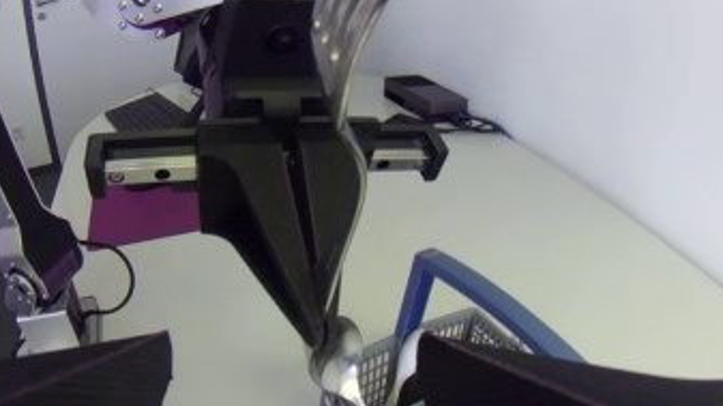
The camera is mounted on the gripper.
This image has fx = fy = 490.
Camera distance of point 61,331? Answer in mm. ~410 millimeters
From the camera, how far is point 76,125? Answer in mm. ~2504 millimeters
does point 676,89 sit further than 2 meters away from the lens no
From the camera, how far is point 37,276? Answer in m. ~0.372 meters
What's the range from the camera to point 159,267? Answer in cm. ~63.6 centimeters
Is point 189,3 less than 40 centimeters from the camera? yes
